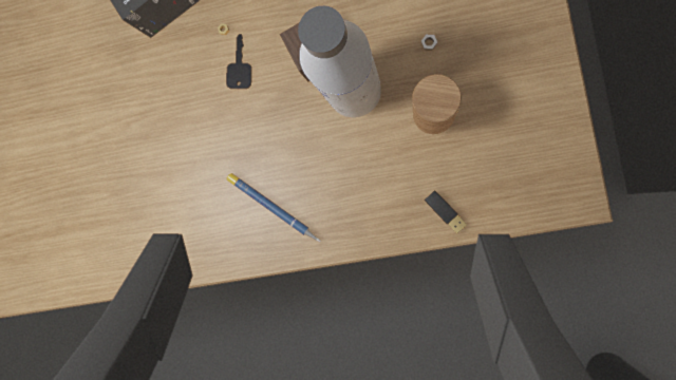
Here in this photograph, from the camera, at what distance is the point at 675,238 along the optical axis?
1.094 m

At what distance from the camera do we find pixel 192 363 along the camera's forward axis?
4.145 ft

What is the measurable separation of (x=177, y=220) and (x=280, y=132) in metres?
0.137

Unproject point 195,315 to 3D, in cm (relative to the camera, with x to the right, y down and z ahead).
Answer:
(-36.7, 32.3, 126.7)

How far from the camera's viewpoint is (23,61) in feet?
1.742

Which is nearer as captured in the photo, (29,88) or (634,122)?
(29,88)

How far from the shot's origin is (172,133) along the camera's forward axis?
0.500 meters

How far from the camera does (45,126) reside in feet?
1.719

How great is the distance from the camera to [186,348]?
1267 millimetres

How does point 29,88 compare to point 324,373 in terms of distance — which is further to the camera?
point 324,373

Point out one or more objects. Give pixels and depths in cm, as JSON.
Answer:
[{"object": "cylinder", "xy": [435, 103], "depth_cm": 39.3}, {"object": "USB stick", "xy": [445, 211], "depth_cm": 44.6}, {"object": "pen", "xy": [270, 206], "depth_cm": 47.2}, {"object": "key", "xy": [239, 69], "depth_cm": 48.8}, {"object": "bottle", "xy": [339, 61], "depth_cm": 33.1}, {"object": "nut", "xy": [427, 38], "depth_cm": 45.9}]

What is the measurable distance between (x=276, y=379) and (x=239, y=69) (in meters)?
0.950

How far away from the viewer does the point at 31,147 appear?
52.6 centimetres

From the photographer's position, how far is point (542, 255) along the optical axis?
44.78 inches

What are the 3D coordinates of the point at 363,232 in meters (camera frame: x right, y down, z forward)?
(0.025, 0.041, 0.466)

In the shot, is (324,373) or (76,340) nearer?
(324,373)

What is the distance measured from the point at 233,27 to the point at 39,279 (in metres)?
0.334

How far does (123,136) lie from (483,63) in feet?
1.205
